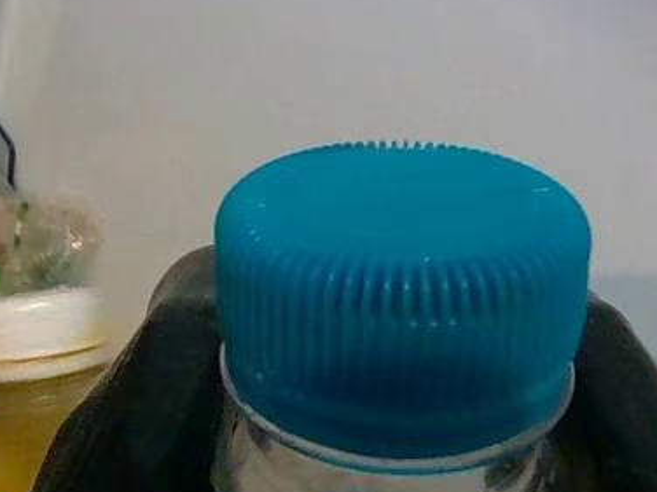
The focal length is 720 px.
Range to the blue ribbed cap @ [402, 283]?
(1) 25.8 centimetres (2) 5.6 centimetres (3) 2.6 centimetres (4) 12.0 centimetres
(2) 5.6 centimetres
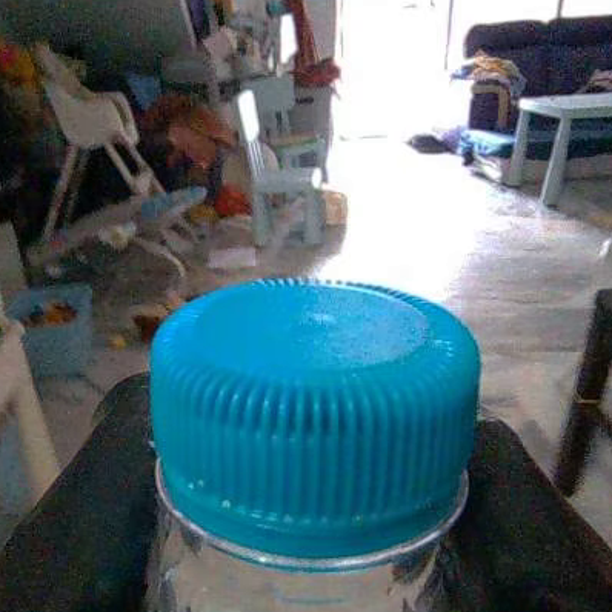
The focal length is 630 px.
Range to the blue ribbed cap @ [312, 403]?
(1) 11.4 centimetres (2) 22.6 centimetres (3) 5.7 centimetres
(3) 5.7 centimetres
